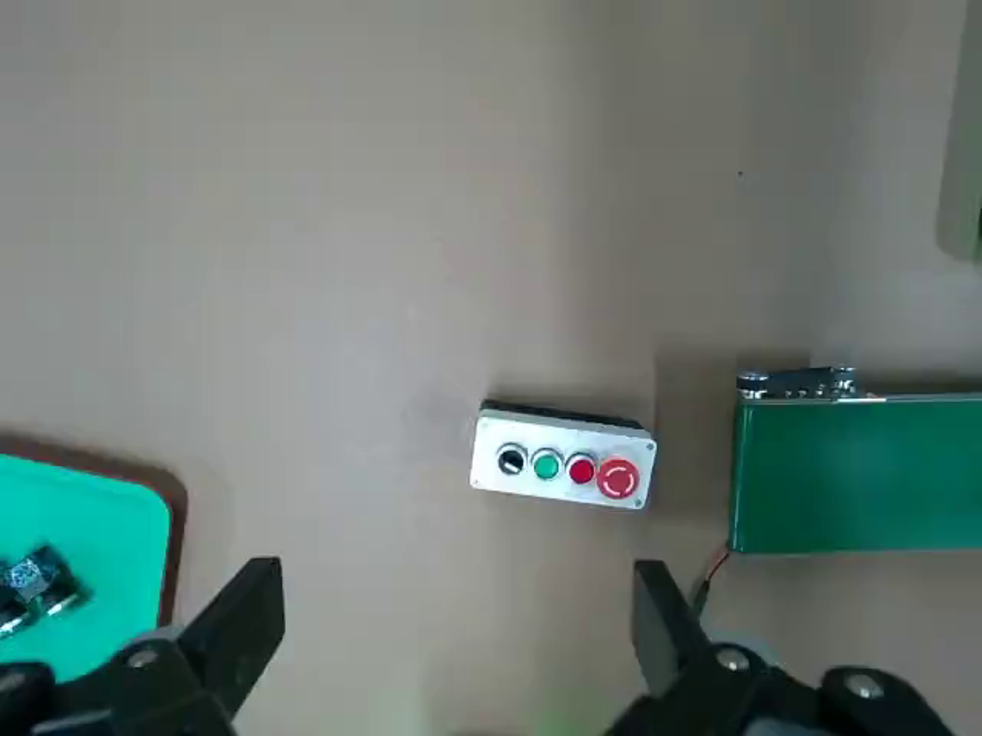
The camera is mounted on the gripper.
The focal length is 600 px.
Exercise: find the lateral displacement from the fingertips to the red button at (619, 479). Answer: 11.6 cm right
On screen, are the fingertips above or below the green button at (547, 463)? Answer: below
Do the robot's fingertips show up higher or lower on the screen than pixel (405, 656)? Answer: higher
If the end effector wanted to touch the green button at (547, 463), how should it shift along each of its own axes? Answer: 5.1 cm right, then 8.1 cm down, then 39.2 cm forward
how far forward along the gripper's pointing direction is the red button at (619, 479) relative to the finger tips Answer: 38.1 cm
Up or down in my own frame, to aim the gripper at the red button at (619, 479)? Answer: down
